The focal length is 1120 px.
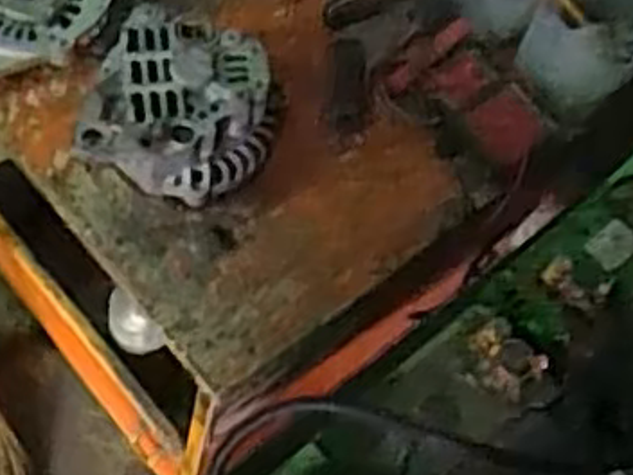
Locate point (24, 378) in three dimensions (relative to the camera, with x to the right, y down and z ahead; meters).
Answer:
(-0.350, 0.168, 1.310)

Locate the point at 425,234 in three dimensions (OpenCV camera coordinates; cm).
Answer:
(8.3, -0.1, 89.6)

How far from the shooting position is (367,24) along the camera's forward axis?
95.8cm

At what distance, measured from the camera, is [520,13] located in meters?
0.933

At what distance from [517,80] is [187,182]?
0.933ft

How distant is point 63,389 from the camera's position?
129.6 cm

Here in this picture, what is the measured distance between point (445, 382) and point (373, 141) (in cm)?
26.3

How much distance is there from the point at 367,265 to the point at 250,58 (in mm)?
184

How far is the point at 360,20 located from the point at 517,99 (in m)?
0.145

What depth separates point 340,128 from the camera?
36.41 inches

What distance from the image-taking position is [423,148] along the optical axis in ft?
3.015

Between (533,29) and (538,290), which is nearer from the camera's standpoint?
(538,290)

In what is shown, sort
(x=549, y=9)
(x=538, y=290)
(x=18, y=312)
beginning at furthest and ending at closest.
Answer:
1. (x=18, y=312)
2. (x=549, y=9)
3. (x=538, y=290)

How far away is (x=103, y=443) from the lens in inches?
50.00

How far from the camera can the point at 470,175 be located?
907 mm

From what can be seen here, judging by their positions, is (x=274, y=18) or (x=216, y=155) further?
(x=274, y=18)

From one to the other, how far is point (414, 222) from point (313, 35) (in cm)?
18.5

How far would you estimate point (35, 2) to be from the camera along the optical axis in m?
0.907

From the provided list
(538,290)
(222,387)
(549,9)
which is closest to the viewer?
(538,290)

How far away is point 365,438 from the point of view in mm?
704

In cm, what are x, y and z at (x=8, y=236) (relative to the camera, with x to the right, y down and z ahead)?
(-32.6, -0.2, 116.5)

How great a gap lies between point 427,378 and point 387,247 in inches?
7.26
